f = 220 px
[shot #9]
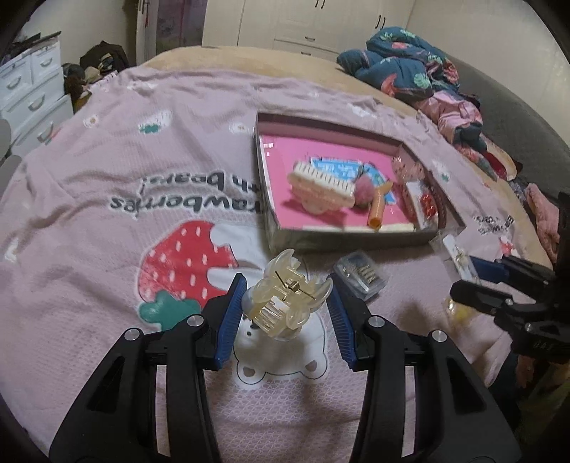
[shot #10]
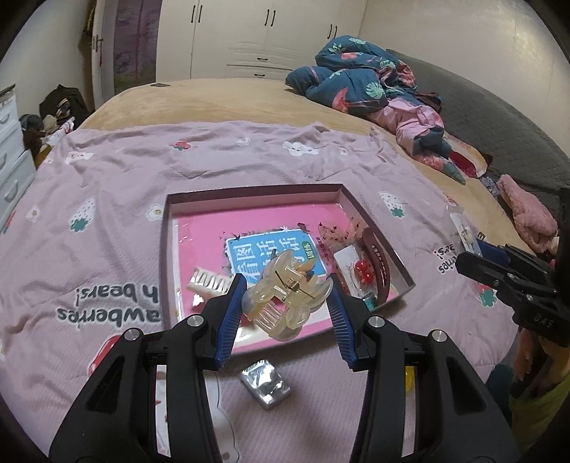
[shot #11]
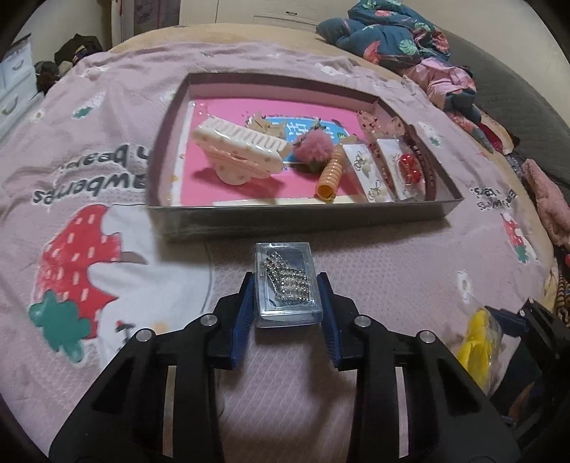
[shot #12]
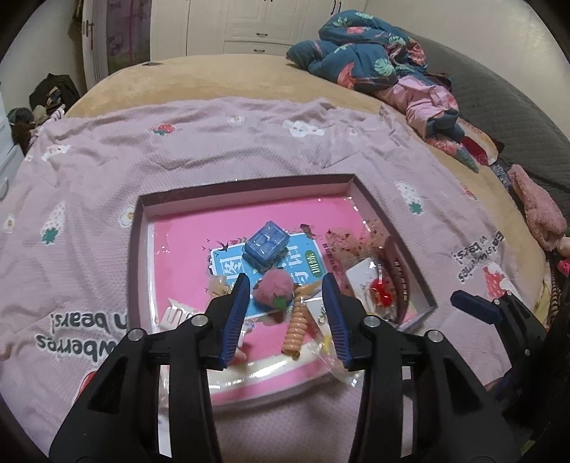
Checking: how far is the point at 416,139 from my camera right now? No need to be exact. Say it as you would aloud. Fifty-seven centimetres
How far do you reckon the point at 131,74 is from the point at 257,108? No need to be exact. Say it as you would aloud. Ninety centimetres
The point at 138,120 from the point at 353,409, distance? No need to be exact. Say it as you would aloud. Sixty centimetres
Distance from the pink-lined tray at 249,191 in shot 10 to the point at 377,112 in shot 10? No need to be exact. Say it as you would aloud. Ninety-seven centimetres
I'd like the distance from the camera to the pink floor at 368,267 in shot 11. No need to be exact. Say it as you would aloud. Sixteen centimetres
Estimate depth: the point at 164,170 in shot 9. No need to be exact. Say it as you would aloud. Twenty-three centimetres
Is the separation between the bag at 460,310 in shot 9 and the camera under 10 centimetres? No
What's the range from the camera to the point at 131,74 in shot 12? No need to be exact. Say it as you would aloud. Seventy centimetres
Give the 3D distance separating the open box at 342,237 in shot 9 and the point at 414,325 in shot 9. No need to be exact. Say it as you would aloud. Twelve centimetres
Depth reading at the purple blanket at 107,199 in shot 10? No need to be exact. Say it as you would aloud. Twenty-seven centimetres
